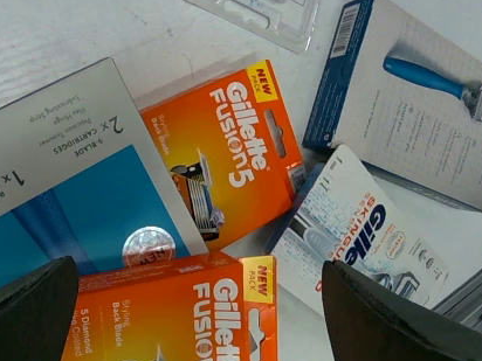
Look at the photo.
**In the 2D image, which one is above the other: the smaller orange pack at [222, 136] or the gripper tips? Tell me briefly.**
In the 2D image, the smaller orange pack at [222, 136] is above the gripper tips.

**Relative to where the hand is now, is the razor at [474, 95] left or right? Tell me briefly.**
The razor at [474, 95]? right.

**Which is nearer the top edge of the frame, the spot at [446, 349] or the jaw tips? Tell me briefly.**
The jaw tips are closer to the top edge than the spot at [446, 349].

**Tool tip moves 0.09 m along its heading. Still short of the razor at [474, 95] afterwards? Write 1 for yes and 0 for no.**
1

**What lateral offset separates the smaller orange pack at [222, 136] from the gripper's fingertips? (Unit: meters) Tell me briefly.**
0.007 m to the right, approximately.

